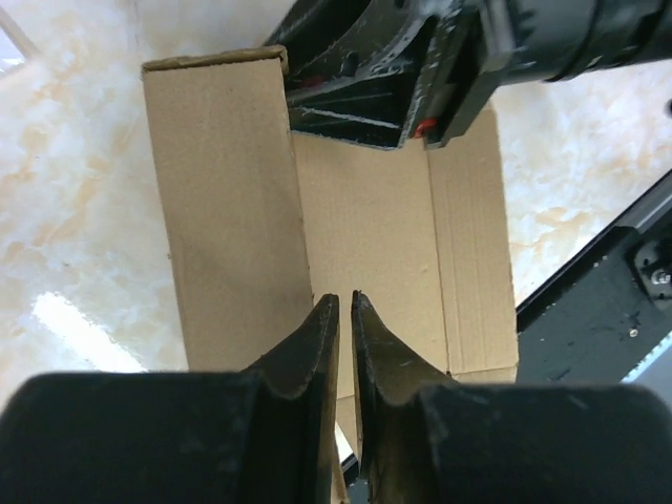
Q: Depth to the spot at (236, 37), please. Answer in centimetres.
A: 23.0 cm
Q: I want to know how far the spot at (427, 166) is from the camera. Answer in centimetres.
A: 24.2 cm
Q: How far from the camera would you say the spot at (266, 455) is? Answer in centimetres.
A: 4.5 cm
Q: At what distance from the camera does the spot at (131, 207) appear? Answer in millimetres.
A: 231 mm
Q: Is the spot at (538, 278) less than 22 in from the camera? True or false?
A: true
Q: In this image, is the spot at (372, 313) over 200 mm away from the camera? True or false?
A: false
